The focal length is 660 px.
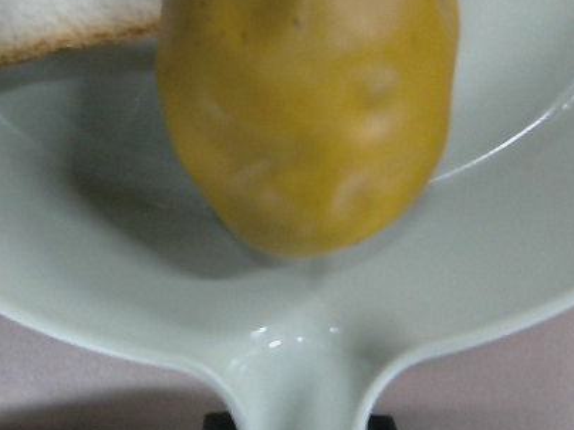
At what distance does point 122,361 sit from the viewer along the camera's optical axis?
22.0 cm

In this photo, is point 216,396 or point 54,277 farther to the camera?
point 216,396

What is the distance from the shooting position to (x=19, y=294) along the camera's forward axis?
5.47 inches

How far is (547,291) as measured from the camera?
14.5 centimetres

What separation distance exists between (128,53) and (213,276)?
62 millimetres

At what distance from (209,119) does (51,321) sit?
2.15 inches

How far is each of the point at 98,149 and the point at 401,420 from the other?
0.468 ft

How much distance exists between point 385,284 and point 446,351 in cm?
2.4

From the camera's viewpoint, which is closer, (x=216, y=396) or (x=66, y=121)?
(x=66, y=121)

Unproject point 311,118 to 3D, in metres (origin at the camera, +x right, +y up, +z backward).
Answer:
(0.005, 0.018, -0.122)

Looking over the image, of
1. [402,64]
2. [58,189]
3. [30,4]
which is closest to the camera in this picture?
[402,64]

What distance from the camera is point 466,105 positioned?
7.20 inches

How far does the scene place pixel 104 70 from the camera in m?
0.171

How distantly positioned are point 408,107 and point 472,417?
0.497 feet

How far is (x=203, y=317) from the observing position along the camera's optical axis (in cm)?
15.6

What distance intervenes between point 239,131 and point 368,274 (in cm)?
5.9

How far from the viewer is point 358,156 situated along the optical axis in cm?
12.6

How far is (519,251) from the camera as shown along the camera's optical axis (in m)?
0.157

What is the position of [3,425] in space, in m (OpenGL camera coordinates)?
(-0.099, -0.074, -0.225)

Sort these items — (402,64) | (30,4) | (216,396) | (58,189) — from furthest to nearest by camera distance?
(216,396) > (58,189) > (30,4) > (402,64)

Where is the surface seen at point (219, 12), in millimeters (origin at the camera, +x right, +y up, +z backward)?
(-12, 37, -122)

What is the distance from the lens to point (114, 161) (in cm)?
17.8

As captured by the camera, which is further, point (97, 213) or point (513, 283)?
point (97, 213)
